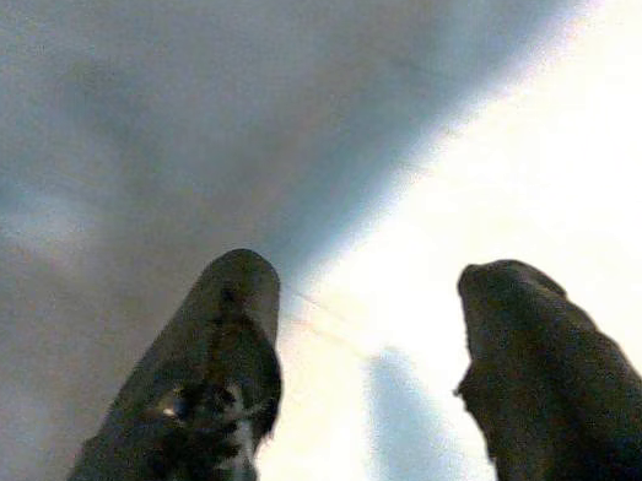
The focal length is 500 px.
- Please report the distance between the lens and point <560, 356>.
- That's 7.0 cm.
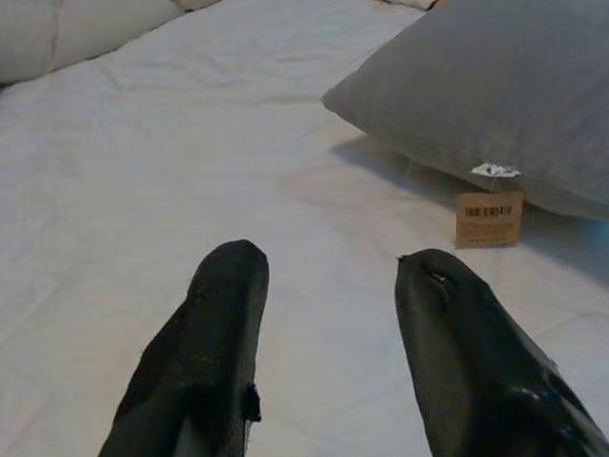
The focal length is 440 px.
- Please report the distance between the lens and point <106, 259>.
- That's 41.4 cm.
